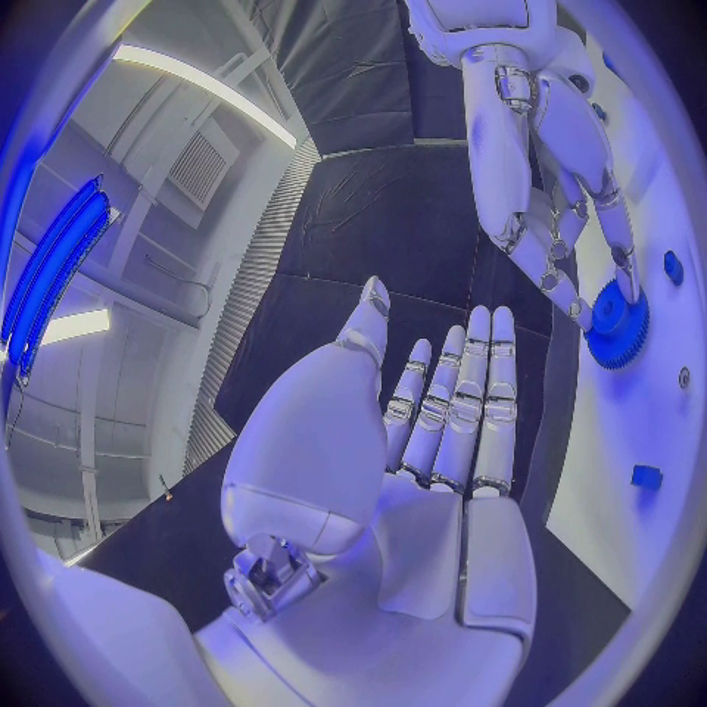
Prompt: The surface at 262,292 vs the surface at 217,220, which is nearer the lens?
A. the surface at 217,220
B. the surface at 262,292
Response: B

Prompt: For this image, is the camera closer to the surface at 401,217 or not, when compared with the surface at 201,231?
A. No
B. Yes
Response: B

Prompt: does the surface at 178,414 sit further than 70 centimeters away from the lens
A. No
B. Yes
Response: B

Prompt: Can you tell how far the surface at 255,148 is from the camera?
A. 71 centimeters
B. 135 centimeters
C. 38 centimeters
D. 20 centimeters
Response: B

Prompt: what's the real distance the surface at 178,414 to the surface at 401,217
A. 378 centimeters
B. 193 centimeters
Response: B

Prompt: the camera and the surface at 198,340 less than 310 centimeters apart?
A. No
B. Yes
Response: B

